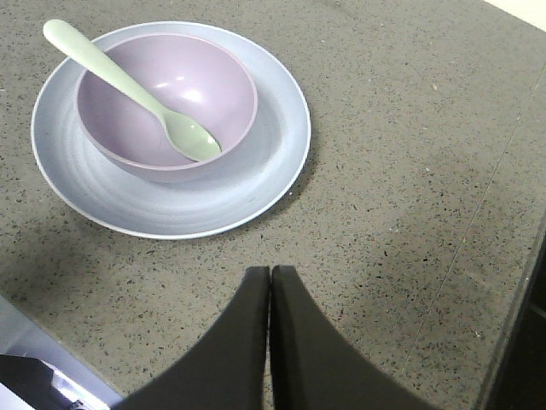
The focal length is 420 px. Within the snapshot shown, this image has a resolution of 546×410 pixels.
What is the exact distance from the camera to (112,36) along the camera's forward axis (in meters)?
0.374

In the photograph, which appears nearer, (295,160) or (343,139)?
(295,160)

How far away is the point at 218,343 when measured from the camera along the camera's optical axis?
7.9 centimetres

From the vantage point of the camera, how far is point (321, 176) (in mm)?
361

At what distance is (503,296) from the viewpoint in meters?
0.330

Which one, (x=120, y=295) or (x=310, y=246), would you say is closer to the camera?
(x=120, y=295)

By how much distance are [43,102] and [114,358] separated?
197 millimetres

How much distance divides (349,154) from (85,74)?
0.218m

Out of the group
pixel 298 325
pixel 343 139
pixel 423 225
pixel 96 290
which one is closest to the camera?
pixel 298 325

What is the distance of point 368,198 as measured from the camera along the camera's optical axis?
0.357 metres

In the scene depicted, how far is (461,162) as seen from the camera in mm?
395

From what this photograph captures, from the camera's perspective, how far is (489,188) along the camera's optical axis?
15.12 inches

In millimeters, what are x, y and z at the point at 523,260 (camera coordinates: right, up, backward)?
(200, -58, -350)

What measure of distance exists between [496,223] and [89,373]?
1.072ft

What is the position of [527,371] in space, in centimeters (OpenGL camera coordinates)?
(17.4, -12.6, -29.9)

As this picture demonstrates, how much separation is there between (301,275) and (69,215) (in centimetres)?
17.3

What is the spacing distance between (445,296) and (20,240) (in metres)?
0.305

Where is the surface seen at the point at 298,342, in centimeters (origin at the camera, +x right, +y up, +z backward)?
(0.4, -2.9, -8.0)

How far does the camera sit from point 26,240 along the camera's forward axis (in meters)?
0.296

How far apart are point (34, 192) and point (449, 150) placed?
349 millimetres

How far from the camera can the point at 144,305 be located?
28.4 cm

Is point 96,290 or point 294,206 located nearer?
point 96,290

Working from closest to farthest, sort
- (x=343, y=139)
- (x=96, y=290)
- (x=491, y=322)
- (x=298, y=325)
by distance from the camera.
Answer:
1. (x=298, y=325)
2. (x=96, y=290)
3. (x=491, y=322)
4. (x=343, y=139)
